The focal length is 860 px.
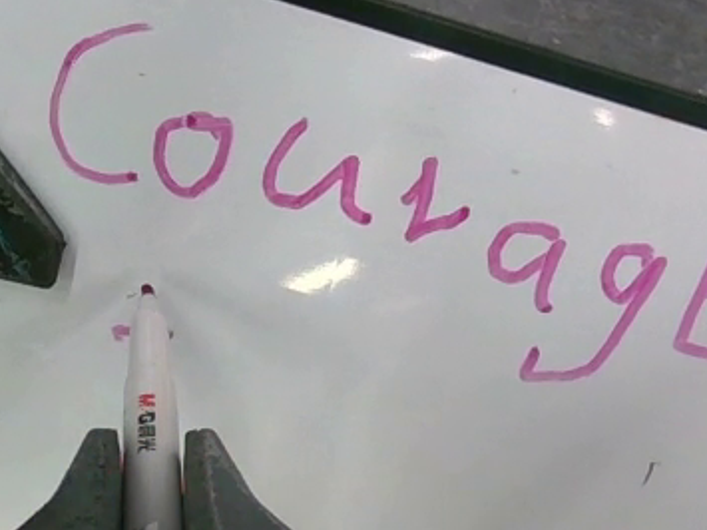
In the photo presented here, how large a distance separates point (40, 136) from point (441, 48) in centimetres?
8.4

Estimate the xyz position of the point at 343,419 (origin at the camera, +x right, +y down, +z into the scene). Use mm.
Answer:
(-3, 39, 216)

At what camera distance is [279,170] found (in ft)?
0.619

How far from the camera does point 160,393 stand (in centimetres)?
15.1

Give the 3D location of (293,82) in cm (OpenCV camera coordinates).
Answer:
(-1.3, -3.7, 18.1)

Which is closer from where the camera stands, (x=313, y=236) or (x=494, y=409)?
(x=313, y=236)

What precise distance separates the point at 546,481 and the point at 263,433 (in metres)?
0.073

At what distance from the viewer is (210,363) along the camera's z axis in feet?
0.679

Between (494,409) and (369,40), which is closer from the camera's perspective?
(369,40)

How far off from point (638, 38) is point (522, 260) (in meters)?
0.276

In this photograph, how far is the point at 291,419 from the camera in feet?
0.706

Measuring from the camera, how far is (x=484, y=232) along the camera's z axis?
19.9 cm

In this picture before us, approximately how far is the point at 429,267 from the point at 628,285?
0.044 meters

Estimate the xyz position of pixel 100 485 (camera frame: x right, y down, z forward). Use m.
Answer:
(-0.033, 0.029, 0.108)

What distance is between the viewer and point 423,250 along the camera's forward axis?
0.199 meters

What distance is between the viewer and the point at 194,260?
7.69 inches

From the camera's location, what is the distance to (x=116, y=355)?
0.204 metres

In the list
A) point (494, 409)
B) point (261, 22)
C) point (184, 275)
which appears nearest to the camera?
point (261, 22)

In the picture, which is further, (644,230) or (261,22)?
(644,230)

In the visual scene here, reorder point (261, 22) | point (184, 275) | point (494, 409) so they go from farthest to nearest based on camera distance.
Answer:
1. point (494, 409)
2. point (184, 275)
3. point (261, 22)

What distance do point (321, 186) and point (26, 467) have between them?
0.110 meters

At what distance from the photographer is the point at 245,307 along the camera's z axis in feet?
0.661
